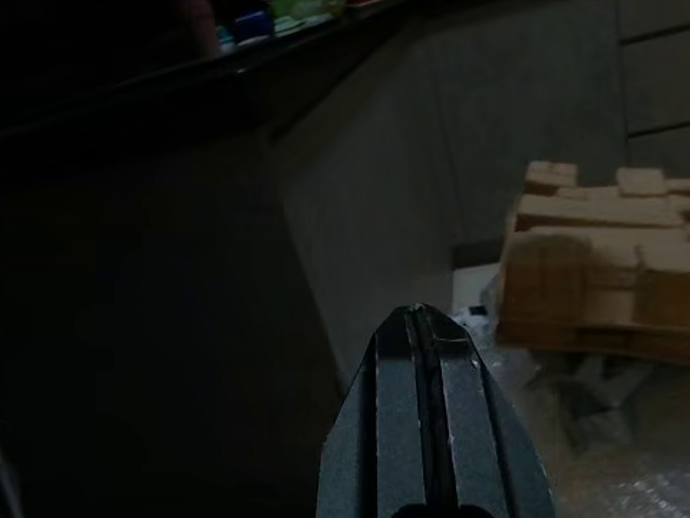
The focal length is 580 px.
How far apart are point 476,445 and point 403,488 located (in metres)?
0.01

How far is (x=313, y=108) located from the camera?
0.55 metres

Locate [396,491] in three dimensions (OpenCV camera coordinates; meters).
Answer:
(0.006, 0.028, 0.066)

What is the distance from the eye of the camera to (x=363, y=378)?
84 mm

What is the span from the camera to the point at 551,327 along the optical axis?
42.4 cm

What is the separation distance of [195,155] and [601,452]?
1.214 ft

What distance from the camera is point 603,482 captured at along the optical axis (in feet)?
1.32

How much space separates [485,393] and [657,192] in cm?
55.6

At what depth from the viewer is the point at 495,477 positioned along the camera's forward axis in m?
0.07

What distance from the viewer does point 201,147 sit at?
0.41m

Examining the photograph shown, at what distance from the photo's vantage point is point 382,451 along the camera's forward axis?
0.232 ft

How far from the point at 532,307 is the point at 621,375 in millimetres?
84

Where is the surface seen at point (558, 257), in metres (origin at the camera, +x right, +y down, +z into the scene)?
(0.161, -0.001, 0.419)

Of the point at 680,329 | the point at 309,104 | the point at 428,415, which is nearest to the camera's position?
the point at 428,415

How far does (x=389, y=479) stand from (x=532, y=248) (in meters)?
0.38

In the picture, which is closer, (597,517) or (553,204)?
(597,517)

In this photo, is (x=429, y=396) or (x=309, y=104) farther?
(x=309, y=104)

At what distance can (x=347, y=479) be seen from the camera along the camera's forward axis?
7.0cm

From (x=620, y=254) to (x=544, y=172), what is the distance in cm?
21.6

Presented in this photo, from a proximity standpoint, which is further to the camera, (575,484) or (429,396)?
(575,484)

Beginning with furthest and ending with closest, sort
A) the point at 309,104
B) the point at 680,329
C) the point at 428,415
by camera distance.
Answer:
the point at 309,104 → the point at 680,329 → the point at 428,415

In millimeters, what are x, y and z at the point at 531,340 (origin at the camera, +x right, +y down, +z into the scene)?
(144, 63, 430)

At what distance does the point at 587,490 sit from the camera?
407 millimetres
